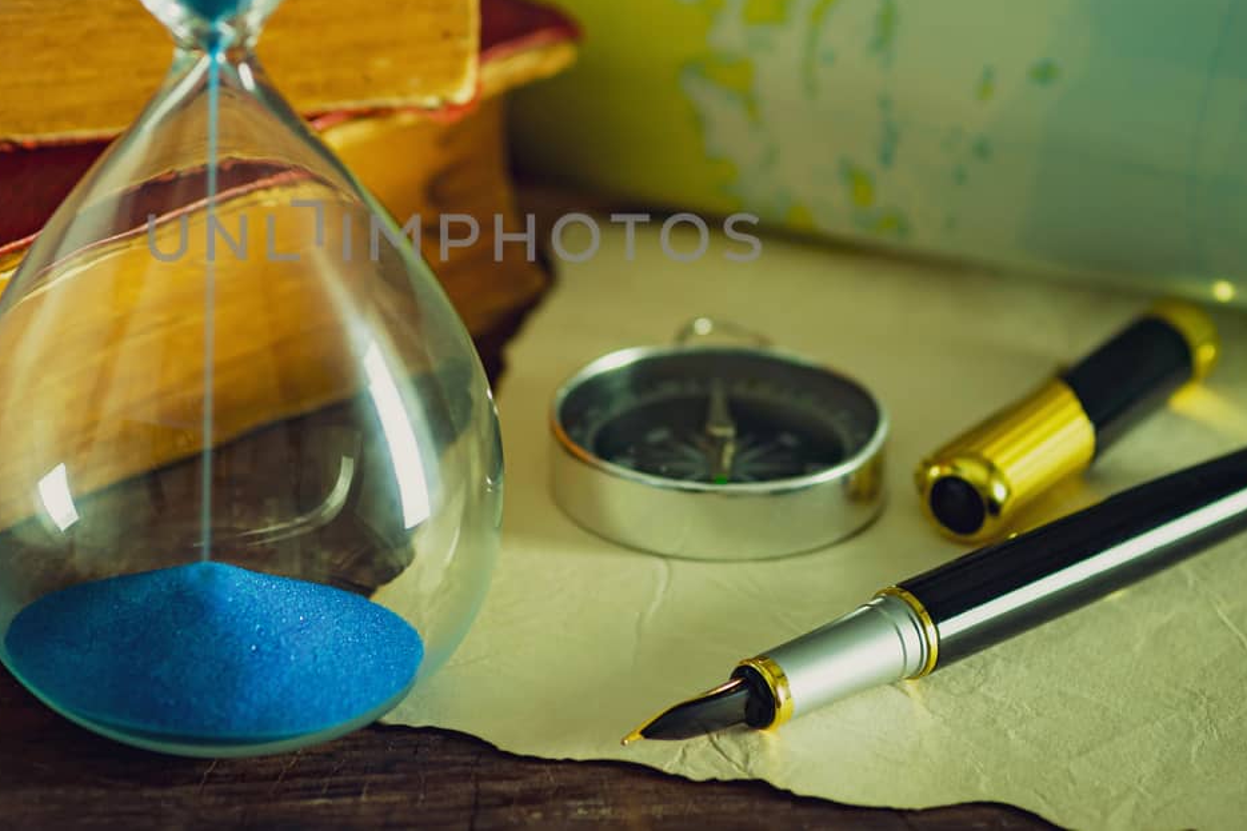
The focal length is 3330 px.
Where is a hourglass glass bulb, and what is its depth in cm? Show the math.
Location: (224, 440)
Opposite edges: (218, 56), (224, 748)
Size in the image = √((224 - 218)² + (748 - 56)²) = 692 px
Physical size ≈ 8.4 cm
Depth = focal length · physical size / size in the image = 3330 · 8.4 / 692 = 40.4 cm
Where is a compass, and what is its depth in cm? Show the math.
Location: (716, 447)
Opposite edges: (555, 439), (879, 460)
Size in the image = √((879 - 555)² + (460 - 439)²) = 325 px
Physical size ≈ 4.6 cm
Depth = focal length · physical size / size in the image = 3330 · 4.6 / 325 = 47.1 cm
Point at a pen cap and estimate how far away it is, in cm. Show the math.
Location: (1063, 423)
Opposite edges: (928, 518), (1207, 319)
Size in the image = √((1207 - 928)² + (518 - 319)²) = 343 px
Physical size ≈ 4.8 cm
Depth = focal length · physical size / size in the image = 3330 · 4.8 / 343 = 46.6 cm
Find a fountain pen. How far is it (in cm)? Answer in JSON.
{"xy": [1022, 584], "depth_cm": 42.4}
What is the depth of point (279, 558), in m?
0.407
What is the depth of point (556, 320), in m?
0.521
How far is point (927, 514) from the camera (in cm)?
46.0
